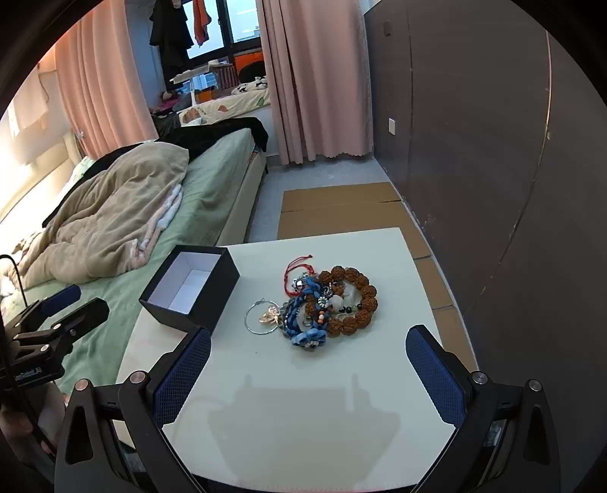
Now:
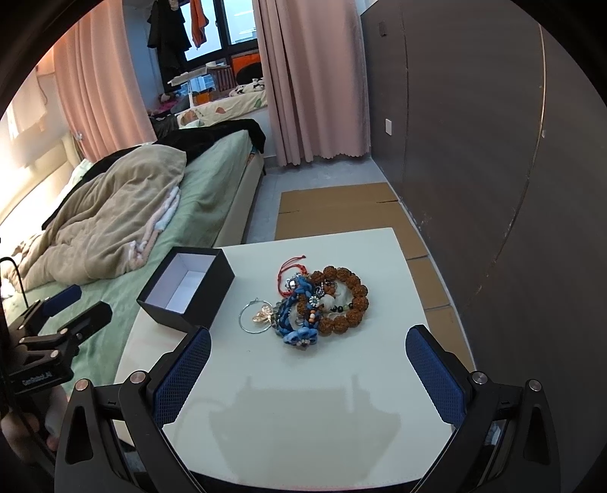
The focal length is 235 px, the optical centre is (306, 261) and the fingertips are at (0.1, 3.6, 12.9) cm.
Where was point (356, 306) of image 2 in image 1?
[366, 306]
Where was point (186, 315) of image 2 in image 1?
[190, 316]
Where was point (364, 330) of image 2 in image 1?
[373, 331]
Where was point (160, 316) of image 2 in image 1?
[163, 316]
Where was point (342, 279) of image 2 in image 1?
[350, 280]
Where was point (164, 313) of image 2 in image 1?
[167, 313]
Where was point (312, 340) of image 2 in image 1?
[321, 342]
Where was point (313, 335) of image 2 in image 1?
[322, 336]
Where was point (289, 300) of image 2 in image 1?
[296, 301]
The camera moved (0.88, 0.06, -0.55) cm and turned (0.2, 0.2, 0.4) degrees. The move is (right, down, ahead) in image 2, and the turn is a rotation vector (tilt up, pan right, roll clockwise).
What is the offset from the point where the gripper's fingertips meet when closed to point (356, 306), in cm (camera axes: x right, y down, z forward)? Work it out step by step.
Match in image 1: (366, 306)
Lens distortion: small
Corrected for the turn = (366, 306) rotated by (-0.2, -0.2, -0.4) degrees = (365, 306)
Parallax in x = 365 - 356 = 9 px, too small to triangulate
Depth ≈ 26.3 cm
Right of the camera ≈ 5.8 cm
Down from the camera ≈ 5.2 cm
Offset = (right, down, depth) - fingertips = (5.8, 5.2, 26.3) - (0.1, 3.6, 12.9) = (5.7, 1.6, 13.4) cm
Would closing now pinch that exact spot? no
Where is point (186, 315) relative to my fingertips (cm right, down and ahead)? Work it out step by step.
Match in image 1: (190, 316)
Lens distortion: too large to triangulate
Depth ≈ 24.3 cm
Right of the camera ≈ -14.2 cm
Down from the camera ≈ 6.4 cm
Offset = (right, down, depth) - fingertips = (-14.2, 6.4, 24.3) - (0.1, 3.6, 12.9) = (-14.3, 2.8, 11.4) cm
Would closing now pinch that exact spot? no
